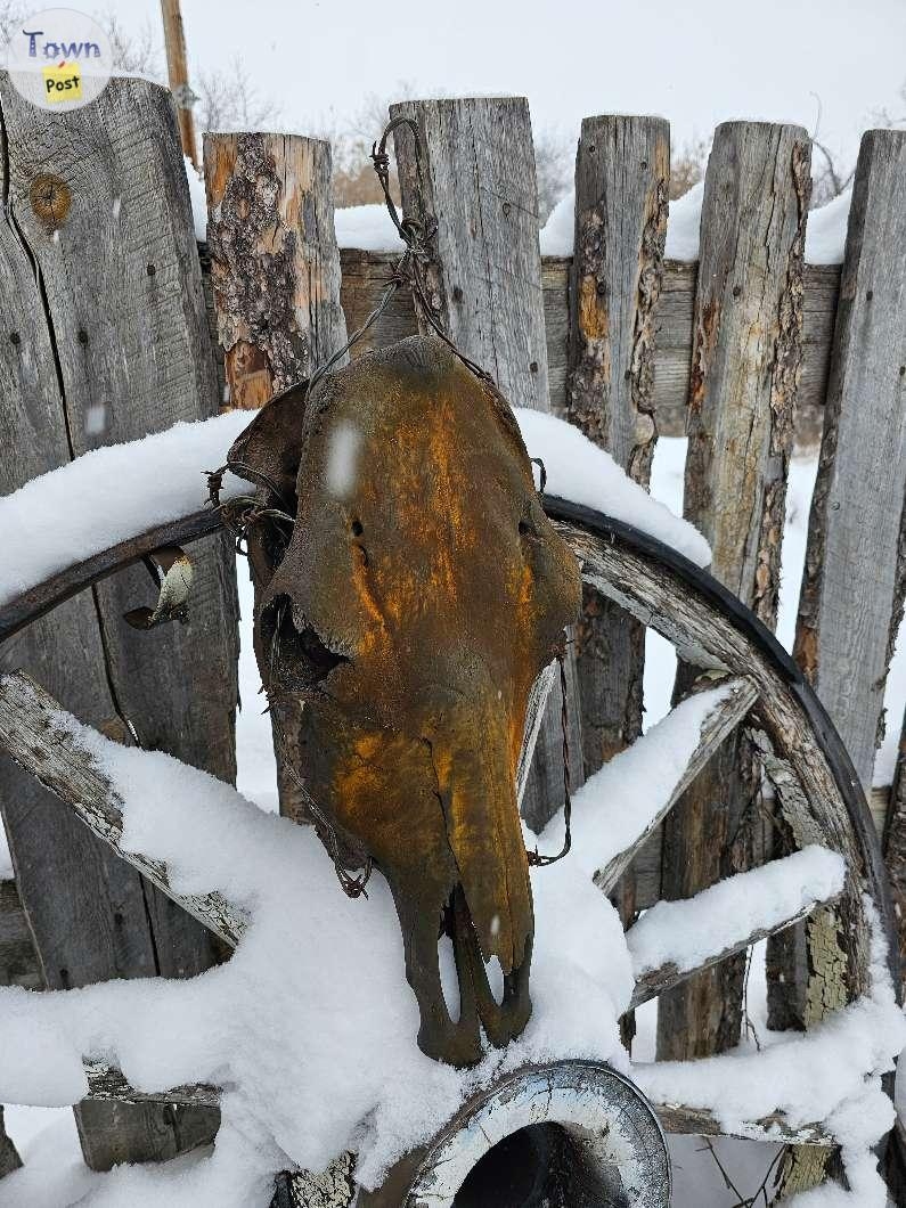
How long would a straight line from the animal skull at (410, 650) to point (609, 147) be? Tell me briefly. About 51.7 centimetres apart.
Pick the farther one: the animal skull at (410, 650) or point (270, 313). Tell me briefly. Point (270, 313).
How far would I have to move to get from point (78, 492) to point (515, 171) in a straight line? Tell me briefly. The distance is about 42.7 centimetres.
